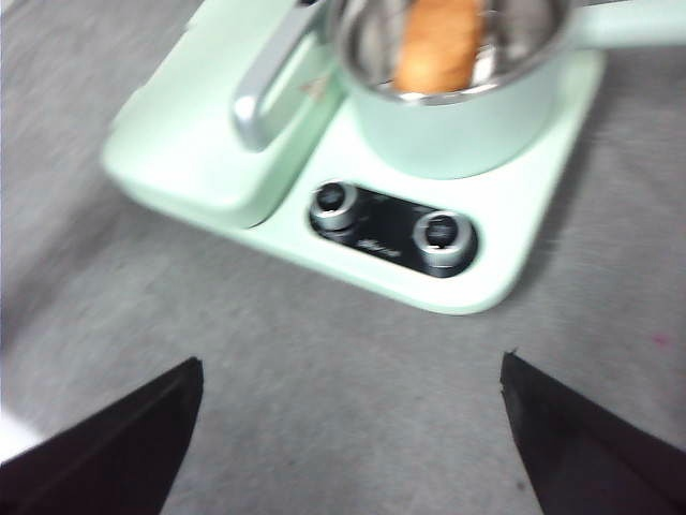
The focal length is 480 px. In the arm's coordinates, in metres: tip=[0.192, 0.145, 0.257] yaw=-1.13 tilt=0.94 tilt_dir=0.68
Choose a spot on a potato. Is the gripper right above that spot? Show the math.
Potato: at (437, 43)
Going straight down, the gripper lands at: (460, 475)
Error right in the picture: about 0.027 m (as if seen from straight overhead; perspective puts the point's pixel left of the landing spot)
Error up in the picture: about 0.231 m
Picture right, in the arm's axes = (cos(yaw), sin(yaw)) = (cos(-1.13), sin(-1.13)) = (0.427, -0.904)
Picture up, in the arm's axes = (-sin(yaw), cos(yaw)) = (0.904, 0.427)
Move = error right * picture right + error up * picture up = 0.027 * (0.427, -0.904) + 0.231 * (0.904, 0.427) = (0.220, 0.074) m
Target = tip + move = (0.192, 0.145) + (0.220, 0.074) = (0.412, 0.219) m
Distance to move = sqrt(0.220^2 + 0.074^2) = 0.232 m
Lined up (within 0.02 m)? 0.232 >= 0.02, so no
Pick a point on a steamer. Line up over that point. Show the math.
Steamer: at (455, 118)
Going straight down, the gripper lands at: (460, 475)
Error right in the picture: about 0.031 m
Error up in the picture: about 0.185 m
Picture right, in the arm's axes = (cos(yaw), sin(yaw)) = (cos(-1.13), sin(-1.13)) = (0.427, -0.904)
Picture up, in the arm's axes = (-sin(yaw), cos(yaw)) = (0.904, 0.427)
Move = error right * picture right + error up * picture up = 0.031 * (0.427, -0.904) + 0.185 * (0.904, 0.427) = (0.180, 0.051) m
Target = tip + move = (0.192, 0.145) + (0.180, 0.051) = (0.372, 0.196) m
Distance to move = sqrt(0.180^2 + 0.051^2) = 0.187 m
Lined up before the move (within 0.02 m)? 0.187 >= 0.02, so no
